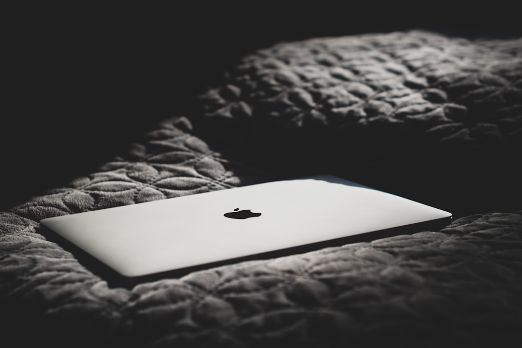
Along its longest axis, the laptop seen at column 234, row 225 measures 0.328 metres.
